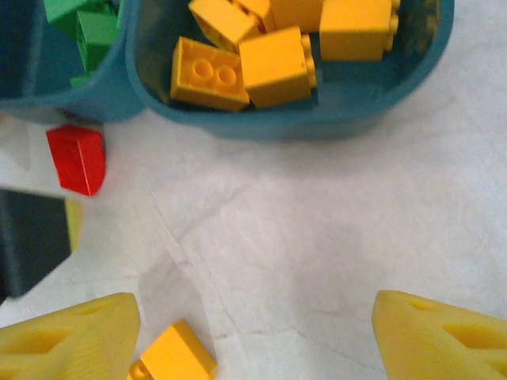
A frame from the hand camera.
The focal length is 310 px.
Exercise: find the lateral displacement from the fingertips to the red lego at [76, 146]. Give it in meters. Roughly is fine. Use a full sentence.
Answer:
The left-right offset of the red lego at [76, 146] with respect to the end effector is 0.13 meters to the left.
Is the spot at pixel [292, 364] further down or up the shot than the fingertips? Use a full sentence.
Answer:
The spot at pixel [292, 364] is further down in the shot.
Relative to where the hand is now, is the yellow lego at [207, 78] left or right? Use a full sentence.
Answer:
To line up with the yellow lego at [207, 78], the gripper must shift left.
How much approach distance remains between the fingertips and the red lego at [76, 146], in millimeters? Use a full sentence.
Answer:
For the fingertips to be even with the red lego at [76, 146], the arm must advance 152 millimeters.
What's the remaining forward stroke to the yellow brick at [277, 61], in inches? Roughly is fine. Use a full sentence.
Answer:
The approach-axis offset between the TCP and the yellow brick at [277, 61] is 5 inches.
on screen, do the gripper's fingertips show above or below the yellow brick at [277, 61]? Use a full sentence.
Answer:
In the image, the gripper's fingertips are below the yellow brick at [277, 61].
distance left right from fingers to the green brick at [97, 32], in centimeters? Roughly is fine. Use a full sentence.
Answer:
The sideways correction needed to align the end effector with the green brick at [97, 32] is 12 centimeters to the left.
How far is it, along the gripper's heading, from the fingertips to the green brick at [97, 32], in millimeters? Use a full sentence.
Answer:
Ignoring sideways offset, the green brick at [97, 32] is ahead of the fingertips along the approach axis by 194 millimeters.
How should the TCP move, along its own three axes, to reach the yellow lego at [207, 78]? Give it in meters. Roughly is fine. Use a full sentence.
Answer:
Move 0.03 meters to the left, 0.05 meters up and 0.14 meters forward.
